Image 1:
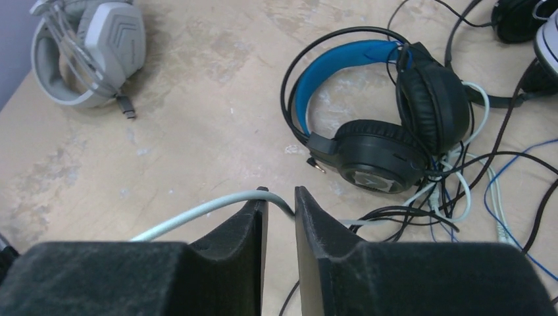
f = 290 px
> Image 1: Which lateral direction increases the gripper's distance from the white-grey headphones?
Right.
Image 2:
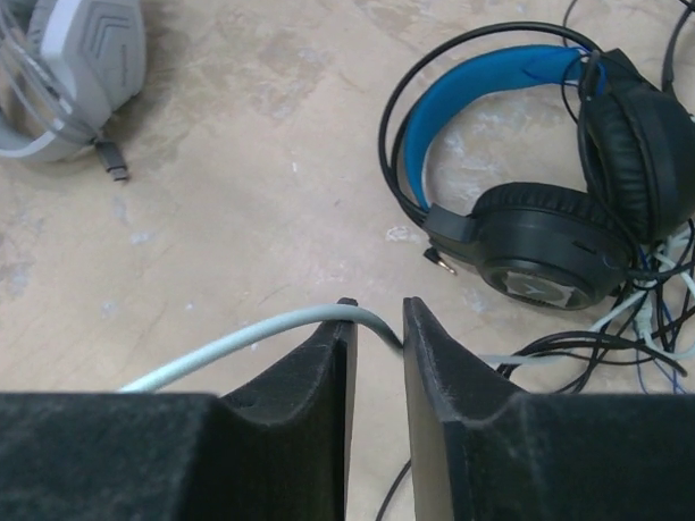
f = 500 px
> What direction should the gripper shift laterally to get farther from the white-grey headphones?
Right.
